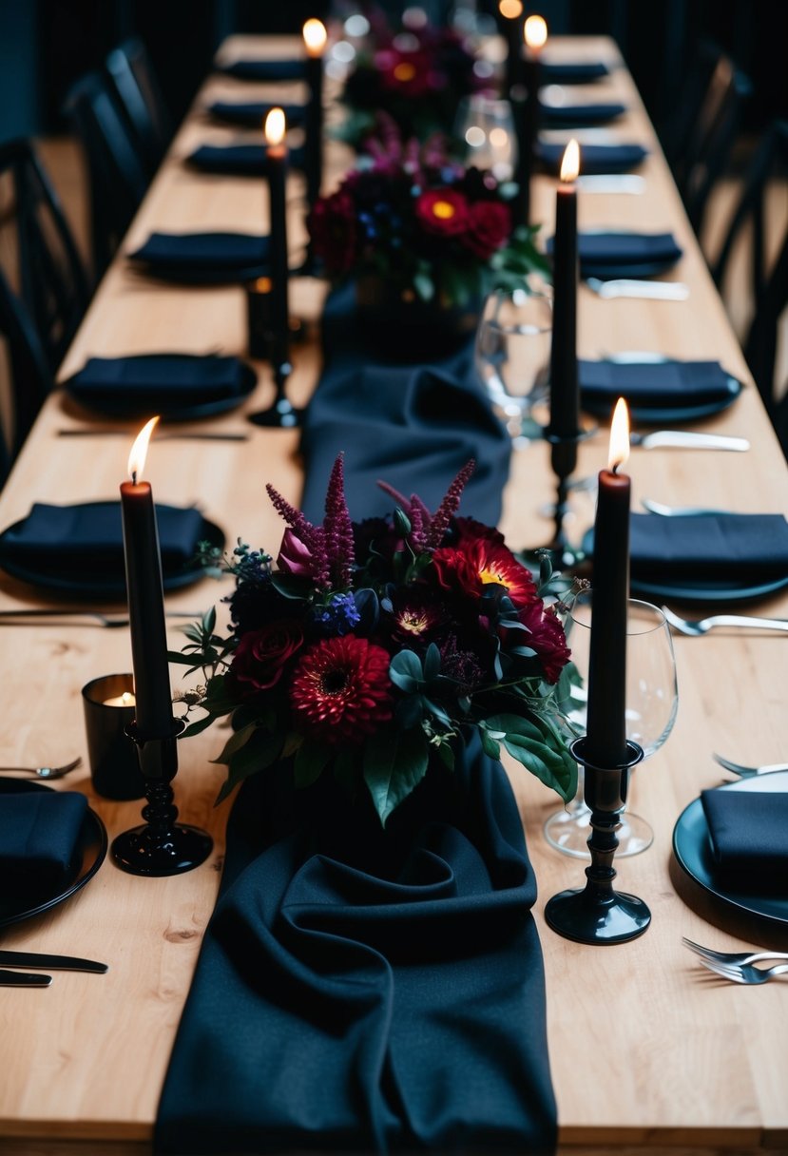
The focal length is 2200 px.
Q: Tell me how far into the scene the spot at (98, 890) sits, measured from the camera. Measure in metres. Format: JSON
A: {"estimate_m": 2.02}
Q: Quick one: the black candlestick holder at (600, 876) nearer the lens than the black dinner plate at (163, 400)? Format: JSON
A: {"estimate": true}
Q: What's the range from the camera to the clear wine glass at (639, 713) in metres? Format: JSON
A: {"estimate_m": 2.06}
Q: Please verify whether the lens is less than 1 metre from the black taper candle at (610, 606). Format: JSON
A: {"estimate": false}
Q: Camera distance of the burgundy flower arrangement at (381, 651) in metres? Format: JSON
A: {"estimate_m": 1.96}
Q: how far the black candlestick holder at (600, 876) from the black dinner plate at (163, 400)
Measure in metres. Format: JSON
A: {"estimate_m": 1.39}
